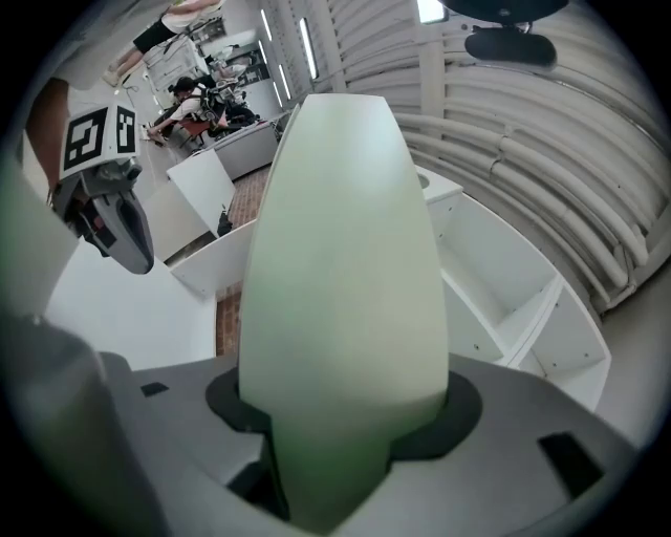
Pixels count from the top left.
Q: Is the spot at pixel (x=302, y=334) more than 10cm from where the picture was taken?
A: no
Q: Which is at less depth: the spot at pixel (x=306, y=344) or the spot at pixel (x=486, y=245)?
A: spot at pixel (x=306, y=344)
Q: Between the spot at pixel (x=247, y=163) and the spot at pixel (x=302, y=334), what's the distance (centimeters)? Round it.
A: 268
Q: I need to know which is nearer the camera, the spot at pixel (x=247, y=163) or the spot at pixel (x=332, y=365).
A: spot at pixel (x=332, y=365)
Q: Tell me whether the spot at pixel (x=471, y=336) is closer to the camera than the spot at pixel (x=228, y=257).
A: yes
Q: The spot at pixel (x=306, y=344) from the spot at pixel (x=486, y=245), distance (centimeters)? Round it.
A: 62
